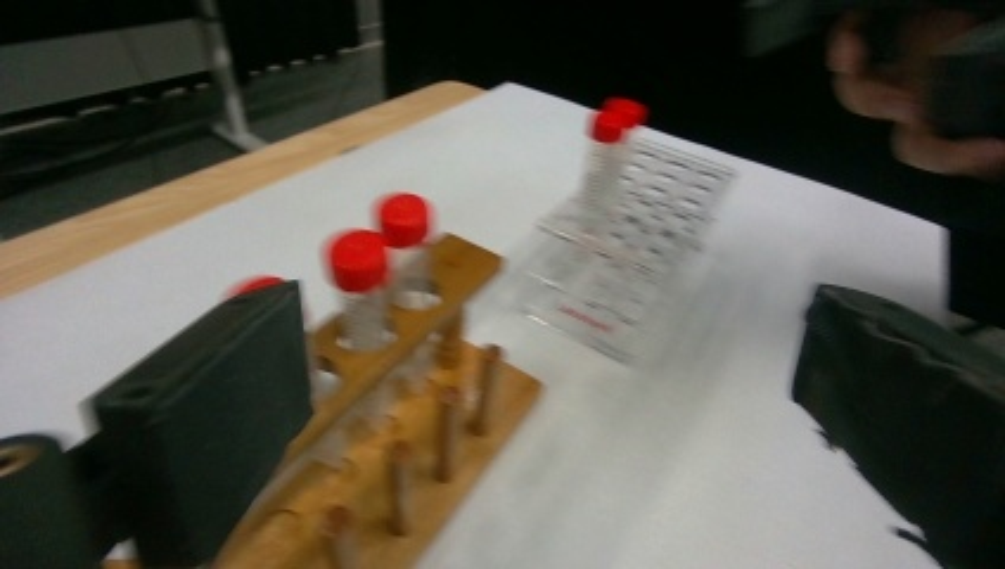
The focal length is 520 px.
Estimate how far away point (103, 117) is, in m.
1.814
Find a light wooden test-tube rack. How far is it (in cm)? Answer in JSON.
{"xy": [295, 532], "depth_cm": 20.7}
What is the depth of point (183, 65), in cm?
155.2
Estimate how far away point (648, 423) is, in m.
0.285
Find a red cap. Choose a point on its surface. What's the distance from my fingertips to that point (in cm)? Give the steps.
Where the fingertips would meet: at (546, 319), depth ≈ 11.4 cm
Red cap: at (404, 207), depth ≈ 18.6 cm
Forward = object depth - fingertip depth = 18.6 - 11.4 = 7.2 cm
Right of the fingertips ≈ -4.5 cm
Down from the fingertips ≈ -3.6 cm
Distance = sqrt(forward^2 + right^2 + down^2) = sqrt(7.2^2 + (-4.5)^2 + (-3.6)^2) = 9.2 cm
